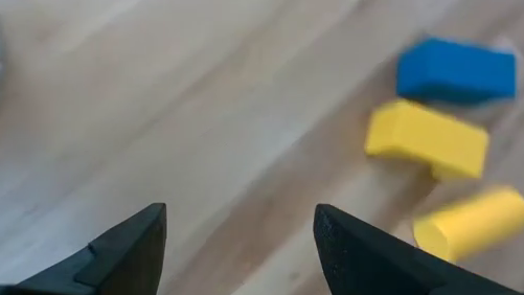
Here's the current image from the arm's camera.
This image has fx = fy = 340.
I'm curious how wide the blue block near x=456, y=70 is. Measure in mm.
I'd say 41 mm.

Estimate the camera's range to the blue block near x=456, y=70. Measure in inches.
About 8.1 in from the camera.

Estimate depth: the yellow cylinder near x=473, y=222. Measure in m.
About 0.201 m.

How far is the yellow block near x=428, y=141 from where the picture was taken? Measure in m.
Depth: 0.199 m.

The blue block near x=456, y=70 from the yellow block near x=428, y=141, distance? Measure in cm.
4.9 cm or so.

